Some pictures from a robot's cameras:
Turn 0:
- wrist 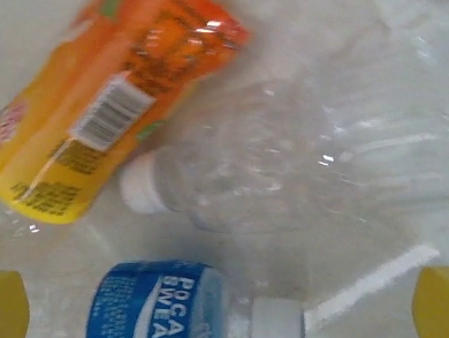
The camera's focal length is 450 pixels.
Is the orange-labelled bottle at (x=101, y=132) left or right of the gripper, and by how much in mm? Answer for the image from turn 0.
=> left: 47
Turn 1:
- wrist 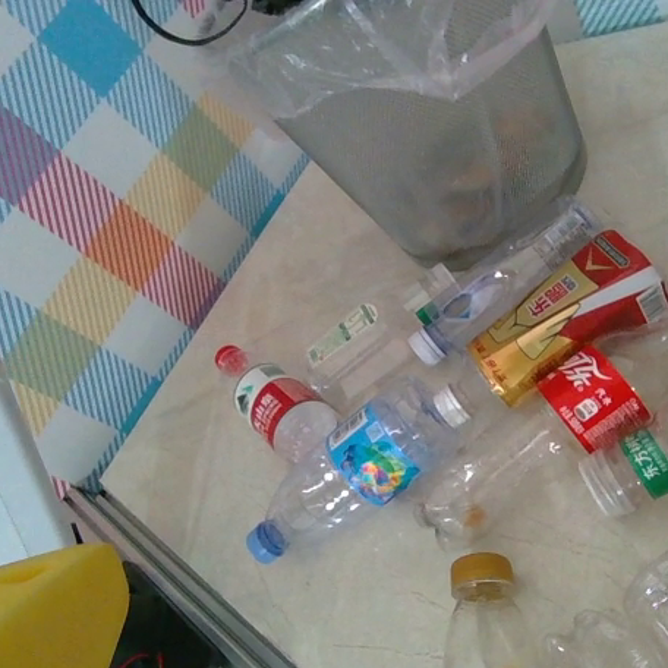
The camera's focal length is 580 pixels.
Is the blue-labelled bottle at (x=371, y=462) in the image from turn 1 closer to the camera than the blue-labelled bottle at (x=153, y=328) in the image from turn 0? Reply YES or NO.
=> NO
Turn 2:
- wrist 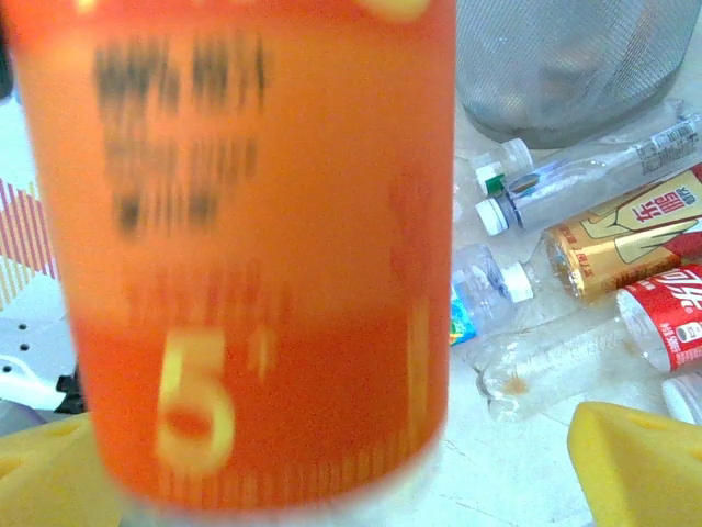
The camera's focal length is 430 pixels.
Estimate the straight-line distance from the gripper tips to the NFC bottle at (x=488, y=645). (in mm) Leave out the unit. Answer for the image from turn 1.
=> 274
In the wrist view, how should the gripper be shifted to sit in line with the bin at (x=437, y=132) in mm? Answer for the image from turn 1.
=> right: 24 / up: 31
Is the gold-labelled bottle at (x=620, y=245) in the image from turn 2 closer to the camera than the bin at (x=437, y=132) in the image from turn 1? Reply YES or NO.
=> YES
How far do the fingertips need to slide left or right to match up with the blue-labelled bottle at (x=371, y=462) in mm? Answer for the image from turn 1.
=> left: 24
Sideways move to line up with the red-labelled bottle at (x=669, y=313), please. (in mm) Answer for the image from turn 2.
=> right: 199
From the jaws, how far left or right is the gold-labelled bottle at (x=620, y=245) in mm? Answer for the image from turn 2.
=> right: 189
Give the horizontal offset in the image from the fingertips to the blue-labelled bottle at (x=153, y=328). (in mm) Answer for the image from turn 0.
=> left: 25
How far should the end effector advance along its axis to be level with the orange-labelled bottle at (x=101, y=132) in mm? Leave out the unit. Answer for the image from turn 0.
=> 96
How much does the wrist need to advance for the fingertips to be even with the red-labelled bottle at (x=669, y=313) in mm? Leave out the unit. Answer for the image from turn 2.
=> 158
